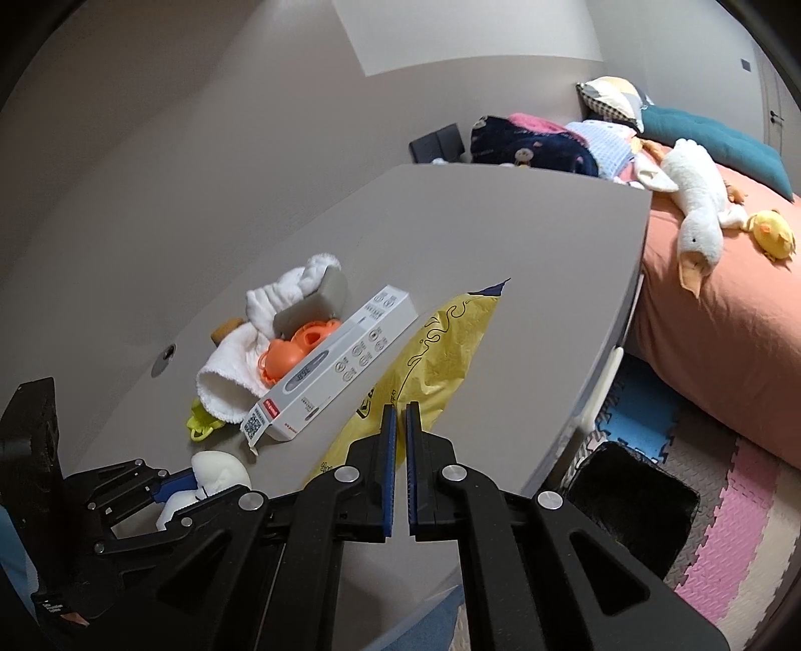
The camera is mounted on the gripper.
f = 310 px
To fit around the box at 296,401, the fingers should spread 4 cm.
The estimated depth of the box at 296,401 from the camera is 20 cm.
